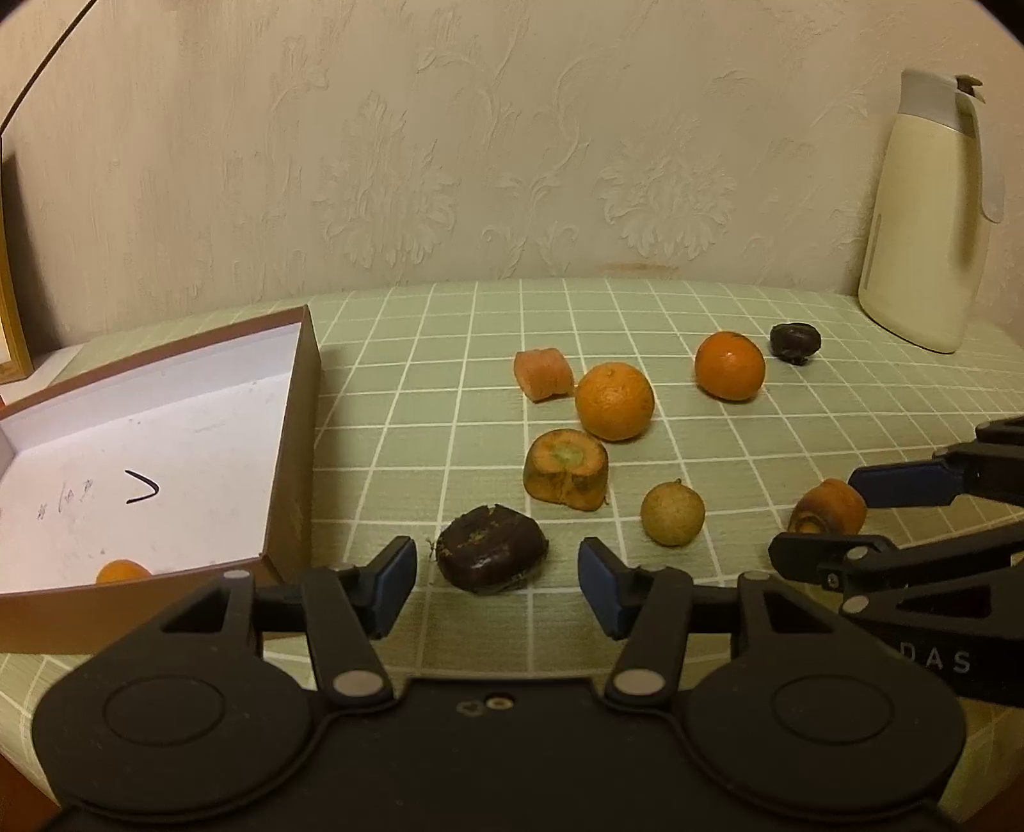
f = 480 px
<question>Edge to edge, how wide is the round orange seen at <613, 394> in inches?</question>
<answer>1.5</answer>
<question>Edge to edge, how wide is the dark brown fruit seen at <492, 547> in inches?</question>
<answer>1.3</answer>
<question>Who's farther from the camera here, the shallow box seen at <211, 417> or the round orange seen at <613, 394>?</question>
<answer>shallow box</answer>
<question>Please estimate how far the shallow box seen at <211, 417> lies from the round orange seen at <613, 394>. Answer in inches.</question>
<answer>9.7</answer>
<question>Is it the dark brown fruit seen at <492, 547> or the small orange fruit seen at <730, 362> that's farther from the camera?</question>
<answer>small orange fruit</answer>
